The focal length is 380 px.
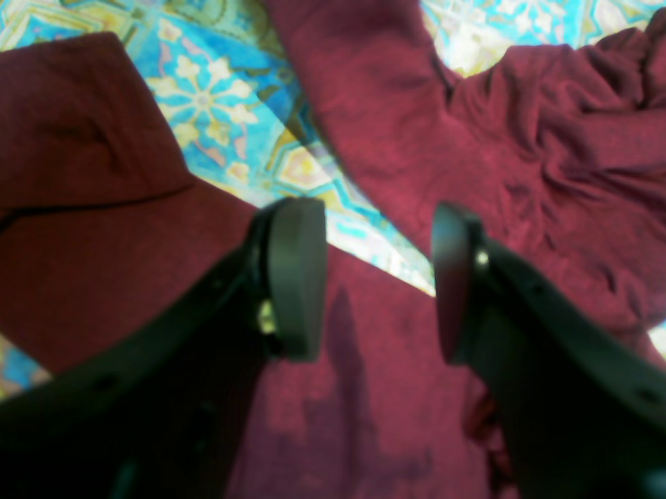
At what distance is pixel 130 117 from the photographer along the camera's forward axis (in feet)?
0.73

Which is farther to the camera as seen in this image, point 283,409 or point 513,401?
point 283,409

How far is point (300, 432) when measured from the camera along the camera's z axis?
212 millimetres

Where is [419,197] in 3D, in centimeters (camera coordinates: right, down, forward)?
(5.5, -3.2, 23.5)

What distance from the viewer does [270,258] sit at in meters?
0.09

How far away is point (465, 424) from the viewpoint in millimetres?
224

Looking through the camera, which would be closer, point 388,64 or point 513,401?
point 513,401

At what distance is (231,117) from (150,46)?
0.201 ft

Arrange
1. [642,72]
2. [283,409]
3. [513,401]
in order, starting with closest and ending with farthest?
1. [513,401]
2. [283,409]
3. [642,72]

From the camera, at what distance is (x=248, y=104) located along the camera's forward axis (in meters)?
0.24

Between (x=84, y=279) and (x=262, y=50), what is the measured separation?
6.55 inches

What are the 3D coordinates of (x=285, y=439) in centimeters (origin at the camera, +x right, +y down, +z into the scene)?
(-2.5, 10.3, 21.0)

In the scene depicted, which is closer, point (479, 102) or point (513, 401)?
point (513, 401)

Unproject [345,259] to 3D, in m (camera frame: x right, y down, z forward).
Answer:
(0.008, 0.006, 0.230)

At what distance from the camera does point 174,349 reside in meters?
0.07

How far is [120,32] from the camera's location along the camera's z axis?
233 mm

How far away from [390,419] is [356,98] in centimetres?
19.3

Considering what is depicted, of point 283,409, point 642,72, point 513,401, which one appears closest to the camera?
point 513,401

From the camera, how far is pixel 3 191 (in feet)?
0.69

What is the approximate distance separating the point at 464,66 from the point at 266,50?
13.7cm

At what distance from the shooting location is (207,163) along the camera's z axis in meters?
0.23

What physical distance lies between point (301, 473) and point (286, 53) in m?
0.24

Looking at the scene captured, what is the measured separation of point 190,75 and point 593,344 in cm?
24.8
